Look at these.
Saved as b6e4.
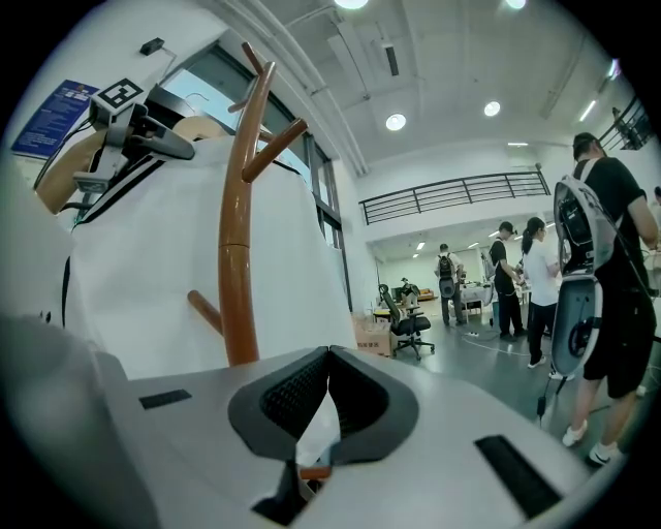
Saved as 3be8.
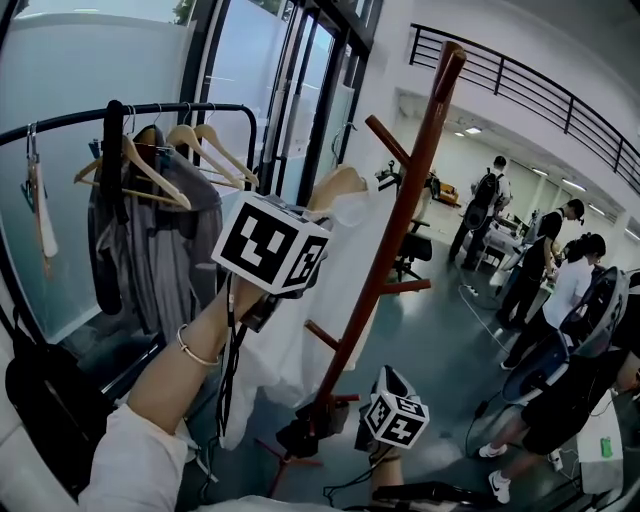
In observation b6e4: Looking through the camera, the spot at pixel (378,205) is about fourteen feet away.
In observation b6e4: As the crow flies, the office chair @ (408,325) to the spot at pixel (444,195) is thirteen feet.
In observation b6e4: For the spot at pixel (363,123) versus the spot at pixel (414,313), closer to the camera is the spot at pixel (414,313).
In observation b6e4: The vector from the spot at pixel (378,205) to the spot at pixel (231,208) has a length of sixteen feet.
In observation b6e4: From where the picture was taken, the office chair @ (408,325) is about seven feet away.
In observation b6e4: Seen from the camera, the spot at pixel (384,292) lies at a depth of eight feet.
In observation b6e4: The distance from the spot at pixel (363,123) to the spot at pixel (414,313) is fifteen feet.
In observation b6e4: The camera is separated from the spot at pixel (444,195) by twelve feet.
